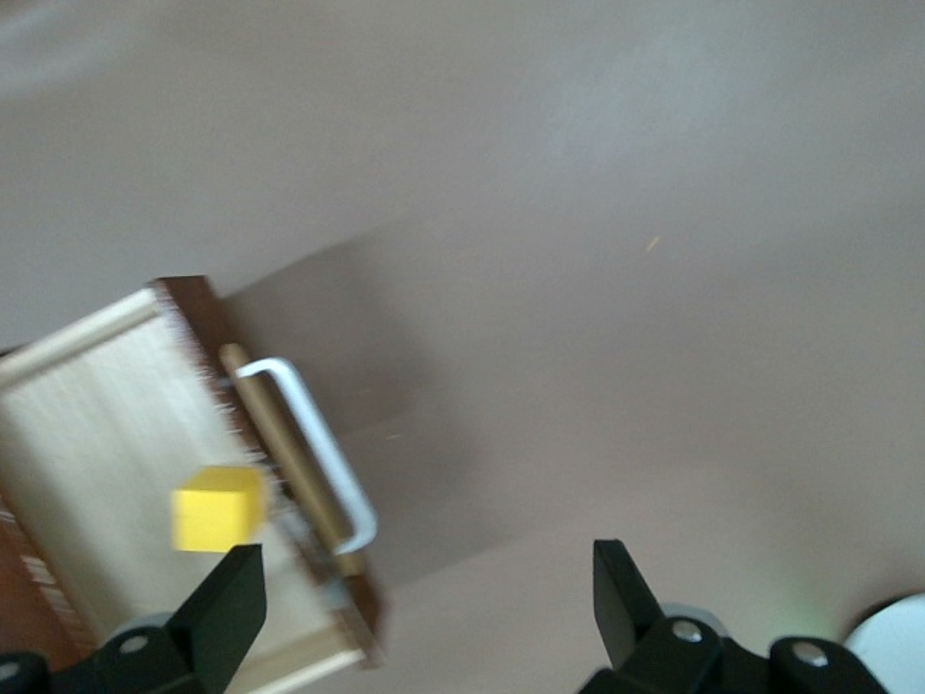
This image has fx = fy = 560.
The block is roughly 7.0 cm across.
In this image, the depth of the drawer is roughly 45.6 cm.
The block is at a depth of 42.1 cm.
